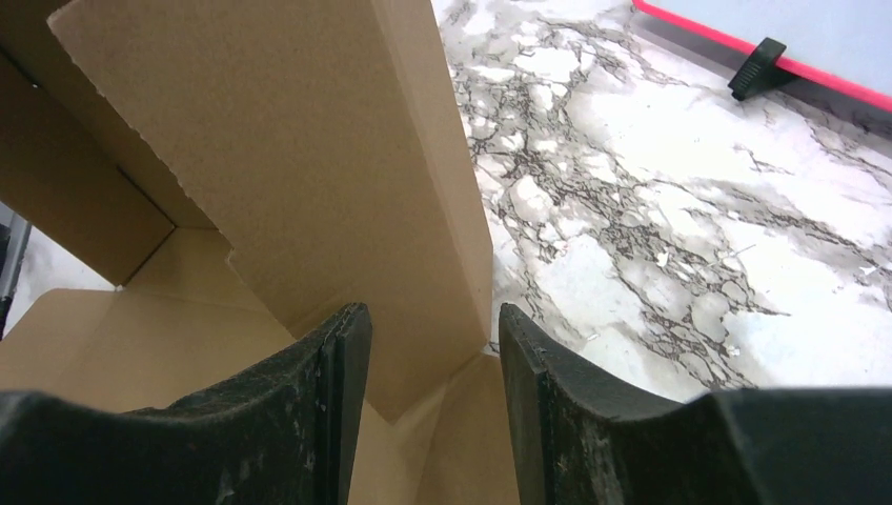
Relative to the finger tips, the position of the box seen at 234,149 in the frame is higher.
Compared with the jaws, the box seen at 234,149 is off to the left.
